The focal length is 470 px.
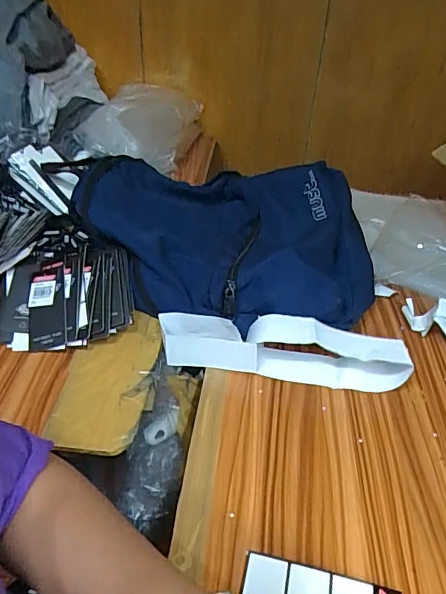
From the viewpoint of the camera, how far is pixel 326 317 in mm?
571

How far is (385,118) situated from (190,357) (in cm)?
97.3

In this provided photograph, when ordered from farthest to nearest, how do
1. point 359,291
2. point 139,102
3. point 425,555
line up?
point 139,102 → point 359,291 → point 425,555

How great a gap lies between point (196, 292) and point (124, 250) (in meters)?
0.109

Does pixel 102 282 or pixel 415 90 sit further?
pixel 415 90

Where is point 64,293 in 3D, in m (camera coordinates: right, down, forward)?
(-0.197, -0.004, 0.582)

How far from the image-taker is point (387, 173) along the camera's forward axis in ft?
4.512

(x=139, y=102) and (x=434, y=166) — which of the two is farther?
(x=434, y=166)

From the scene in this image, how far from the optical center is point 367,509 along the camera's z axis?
16.63 inches

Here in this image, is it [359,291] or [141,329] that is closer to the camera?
[141,329]

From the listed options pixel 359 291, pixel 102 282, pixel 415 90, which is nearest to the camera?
pixel 102 282

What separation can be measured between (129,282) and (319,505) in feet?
1.146

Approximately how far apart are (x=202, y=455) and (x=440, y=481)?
22.8 centimetres

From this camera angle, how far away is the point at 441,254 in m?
0.664

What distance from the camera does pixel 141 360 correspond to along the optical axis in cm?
55.2

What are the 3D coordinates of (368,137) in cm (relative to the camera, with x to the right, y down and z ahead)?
(39.8, -43.6, 127.6)

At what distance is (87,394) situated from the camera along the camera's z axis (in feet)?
1.691

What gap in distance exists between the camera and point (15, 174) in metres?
0.741

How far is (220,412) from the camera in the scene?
0.504 m

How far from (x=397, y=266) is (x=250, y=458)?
38.7 centimetres

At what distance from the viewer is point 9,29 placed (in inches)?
31.42

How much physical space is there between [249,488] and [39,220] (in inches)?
20.00

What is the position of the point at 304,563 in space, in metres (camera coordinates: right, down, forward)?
(0.065, 0.214, 0.374)
